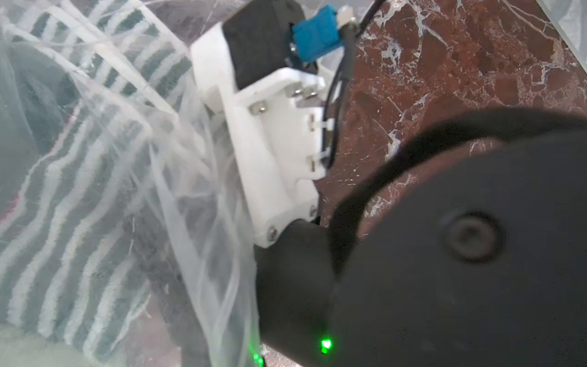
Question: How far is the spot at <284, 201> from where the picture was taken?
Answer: approx. 13.9 centimetres

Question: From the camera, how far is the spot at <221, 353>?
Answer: approx. 8.5 centimetres

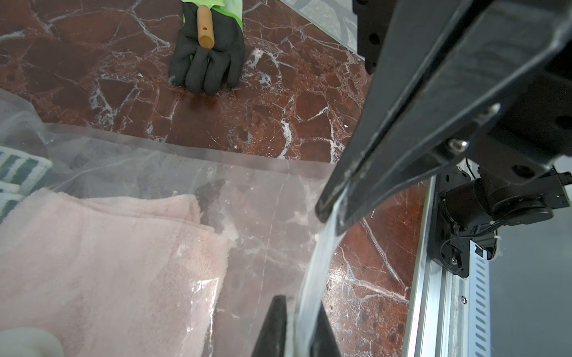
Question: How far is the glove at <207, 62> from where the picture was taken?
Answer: approx. 34.4 centimetres

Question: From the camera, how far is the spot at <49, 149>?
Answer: approx. 24.0 centimetres

